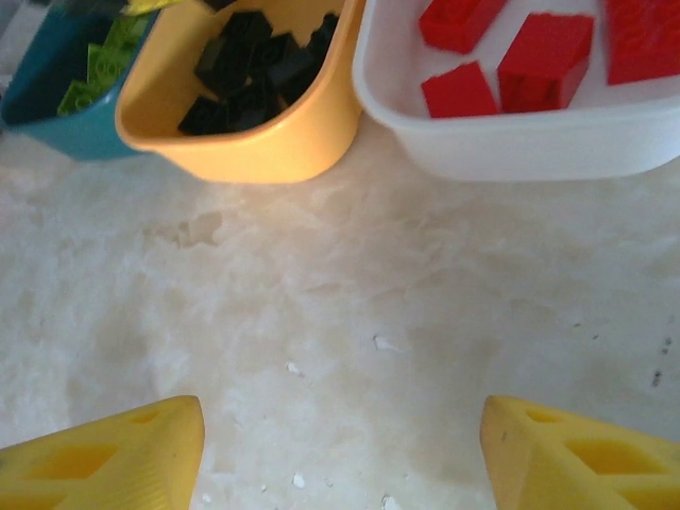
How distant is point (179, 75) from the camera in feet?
1.024

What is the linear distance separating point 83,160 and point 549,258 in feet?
1.266

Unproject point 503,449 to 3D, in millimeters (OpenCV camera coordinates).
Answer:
(33, 38, 83)

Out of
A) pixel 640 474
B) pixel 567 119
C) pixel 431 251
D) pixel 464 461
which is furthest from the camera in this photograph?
pixel 431 251

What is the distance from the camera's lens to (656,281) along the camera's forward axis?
0.576 ft

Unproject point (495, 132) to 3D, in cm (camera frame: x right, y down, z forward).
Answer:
(6.0, -5.0, 16.2)

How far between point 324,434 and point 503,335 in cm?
9.9

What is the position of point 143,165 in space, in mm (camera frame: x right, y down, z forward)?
(-166, -80, 351)

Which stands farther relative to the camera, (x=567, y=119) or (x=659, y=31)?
(x=659, y=31)

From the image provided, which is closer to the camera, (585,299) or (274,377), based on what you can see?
(585,299)

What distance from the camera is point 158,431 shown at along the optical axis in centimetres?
7.3

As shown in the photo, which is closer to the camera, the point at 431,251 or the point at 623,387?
the point at 623,387

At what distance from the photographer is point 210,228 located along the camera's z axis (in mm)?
291

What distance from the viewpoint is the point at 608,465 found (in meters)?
0.072

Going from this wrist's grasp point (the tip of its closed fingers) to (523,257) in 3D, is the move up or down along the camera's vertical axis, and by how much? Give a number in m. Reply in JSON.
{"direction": "up", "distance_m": 0.036}

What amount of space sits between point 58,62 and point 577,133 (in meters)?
0.450

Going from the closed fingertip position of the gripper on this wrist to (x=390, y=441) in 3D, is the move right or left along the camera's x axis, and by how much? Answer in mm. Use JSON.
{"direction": "right", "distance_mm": 23}

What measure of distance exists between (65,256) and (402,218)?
28.9 cm

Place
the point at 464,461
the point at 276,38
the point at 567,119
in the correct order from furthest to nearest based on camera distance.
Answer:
the point at 276,38, the point at 464,461, the point at 567,119

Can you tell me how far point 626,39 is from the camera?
0.196 meters

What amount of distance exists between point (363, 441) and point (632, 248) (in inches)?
5.93

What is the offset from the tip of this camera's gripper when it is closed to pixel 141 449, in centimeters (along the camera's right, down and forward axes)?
(-3.3, -0.5, -2.7)

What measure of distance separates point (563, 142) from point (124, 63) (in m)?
0.359

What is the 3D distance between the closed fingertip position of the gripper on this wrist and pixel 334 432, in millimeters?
122

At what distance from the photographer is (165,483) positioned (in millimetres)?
74

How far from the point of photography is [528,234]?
0.204 m

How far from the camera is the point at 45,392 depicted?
29.5 centimetres
